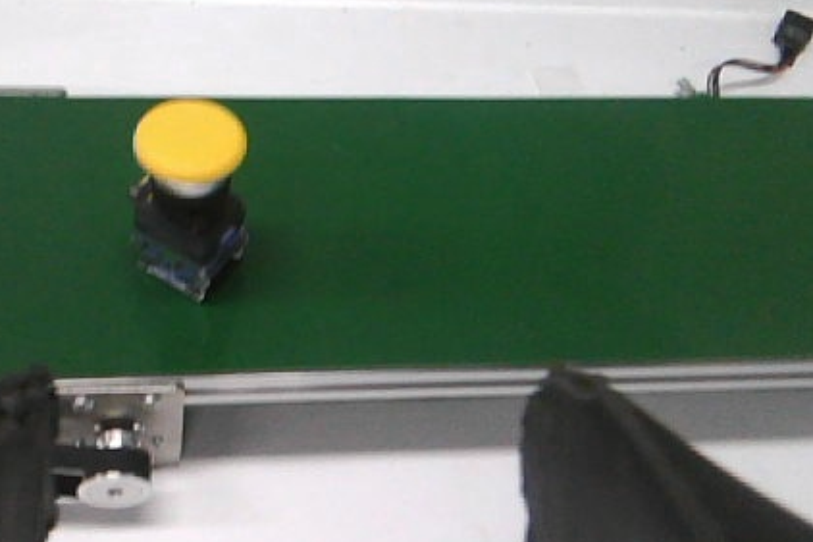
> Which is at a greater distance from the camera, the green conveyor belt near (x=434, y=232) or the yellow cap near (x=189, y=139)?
the green conveyor belt
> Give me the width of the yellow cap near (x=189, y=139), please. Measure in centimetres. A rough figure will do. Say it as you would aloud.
four centimetres
